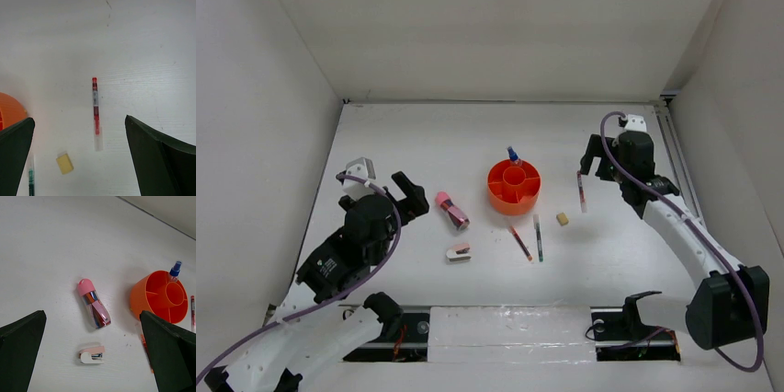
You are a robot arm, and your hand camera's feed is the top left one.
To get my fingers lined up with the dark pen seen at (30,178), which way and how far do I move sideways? 10.3 cm left to line up with the dark pen seen at (30,178).
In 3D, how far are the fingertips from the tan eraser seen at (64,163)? About 19.3 cm straight-line.
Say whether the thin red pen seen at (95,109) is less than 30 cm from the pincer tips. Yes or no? yes
